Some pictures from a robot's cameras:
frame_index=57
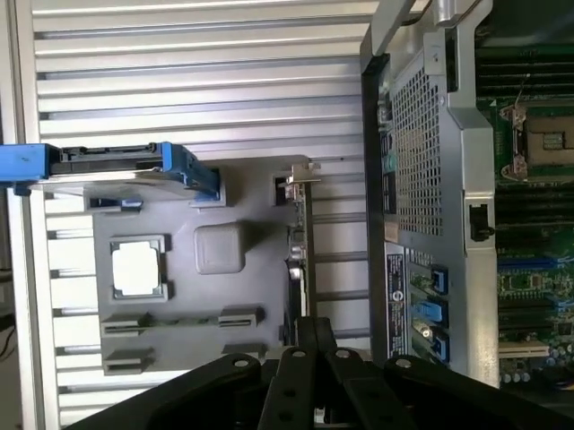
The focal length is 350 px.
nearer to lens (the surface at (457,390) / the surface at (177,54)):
the surface at (457,390)
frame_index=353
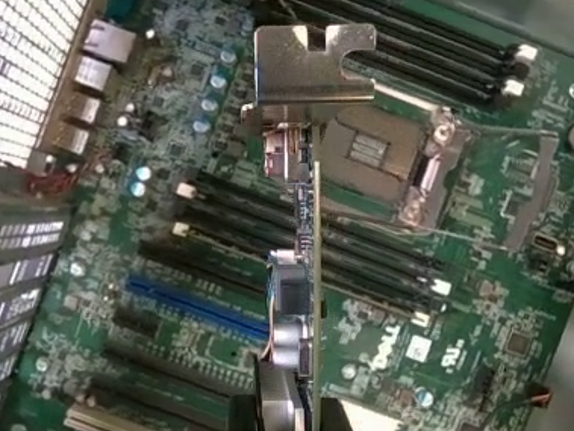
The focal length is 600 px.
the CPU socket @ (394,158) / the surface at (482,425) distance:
15.7 centimeters
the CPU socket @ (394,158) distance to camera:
33.8 centimeters
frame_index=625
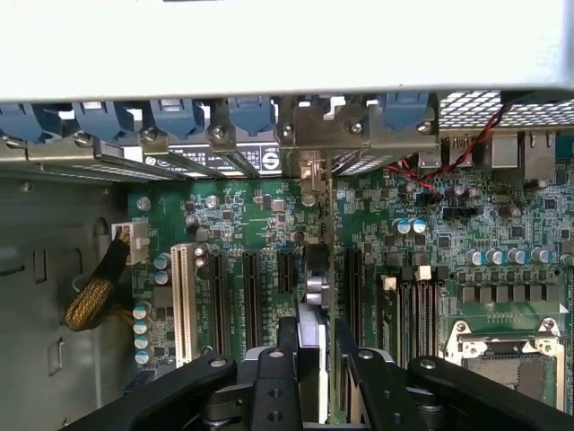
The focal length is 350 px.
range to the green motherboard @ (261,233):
21.6 centimeters
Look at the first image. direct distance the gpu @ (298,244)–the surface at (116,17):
29.9 centimeters
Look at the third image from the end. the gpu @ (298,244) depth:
28.3 centimeters
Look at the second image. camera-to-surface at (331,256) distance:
33.6 centimeters
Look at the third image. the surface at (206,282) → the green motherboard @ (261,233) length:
4.5 centimeters
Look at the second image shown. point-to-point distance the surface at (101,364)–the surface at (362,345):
14.8 centimeters
